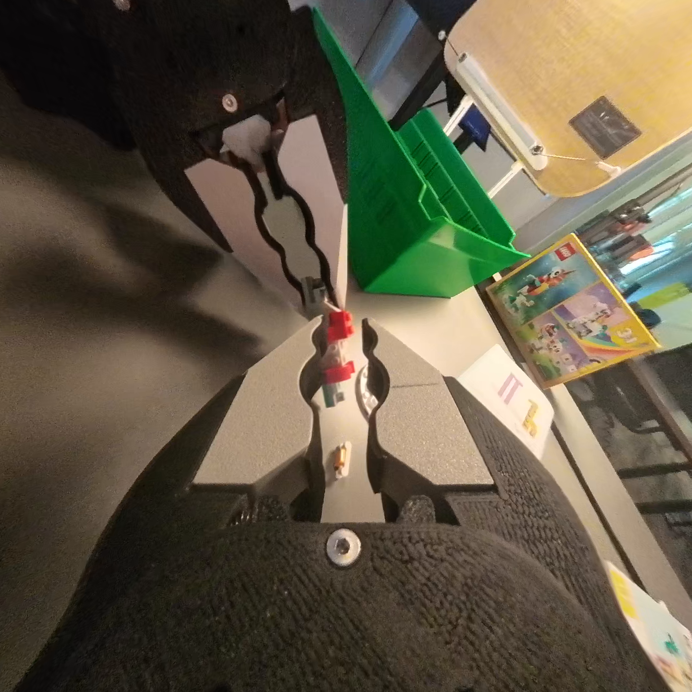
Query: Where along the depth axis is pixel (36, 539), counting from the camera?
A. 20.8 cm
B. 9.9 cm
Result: B
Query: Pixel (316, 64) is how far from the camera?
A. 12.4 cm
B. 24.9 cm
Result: A
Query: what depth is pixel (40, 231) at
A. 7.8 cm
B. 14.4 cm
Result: B
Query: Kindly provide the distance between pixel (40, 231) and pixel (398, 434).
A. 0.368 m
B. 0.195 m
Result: B
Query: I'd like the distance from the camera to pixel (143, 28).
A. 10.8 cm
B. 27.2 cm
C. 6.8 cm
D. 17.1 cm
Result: A
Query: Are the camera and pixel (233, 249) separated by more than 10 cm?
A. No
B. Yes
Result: B
